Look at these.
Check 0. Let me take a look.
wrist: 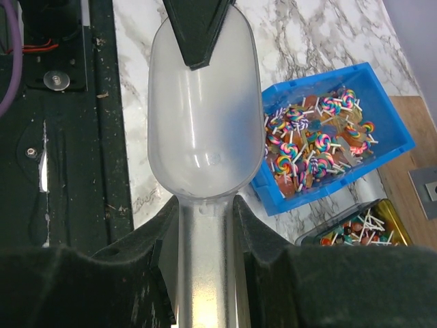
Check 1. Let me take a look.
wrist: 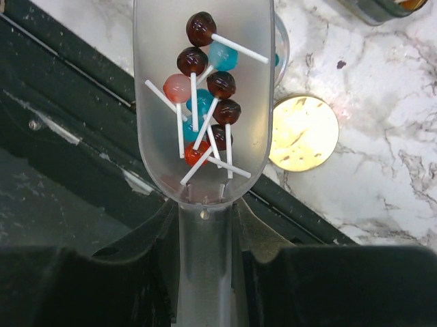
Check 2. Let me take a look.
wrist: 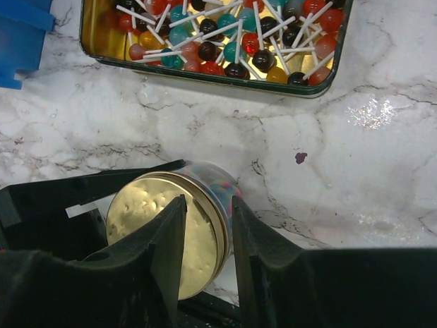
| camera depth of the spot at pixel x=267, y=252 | 7 centimeters |
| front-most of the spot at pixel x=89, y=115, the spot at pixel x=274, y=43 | the spot at pixel x=274, y=43 |
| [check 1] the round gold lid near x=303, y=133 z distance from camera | 28 centimeters |
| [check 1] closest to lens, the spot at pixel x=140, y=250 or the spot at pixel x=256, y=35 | the spot at pixel x=140, y=250 |
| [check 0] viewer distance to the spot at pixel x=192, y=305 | 12 centimeters |
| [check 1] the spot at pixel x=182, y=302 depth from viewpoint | 12 centimeters |
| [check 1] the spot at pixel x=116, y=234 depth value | 33 centimeters |
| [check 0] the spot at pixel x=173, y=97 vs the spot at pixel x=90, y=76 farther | the spot at pixel x=90, y=76 |
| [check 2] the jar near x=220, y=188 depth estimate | 20 centimeters |
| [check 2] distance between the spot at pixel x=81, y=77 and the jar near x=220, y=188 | 17 centimeters |
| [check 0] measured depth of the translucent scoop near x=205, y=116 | 13 centimeters |
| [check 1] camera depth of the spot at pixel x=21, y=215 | 33 centimeters |
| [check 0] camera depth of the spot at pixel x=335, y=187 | 32 centimeters |
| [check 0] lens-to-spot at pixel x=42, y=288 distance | 3 centimeters |
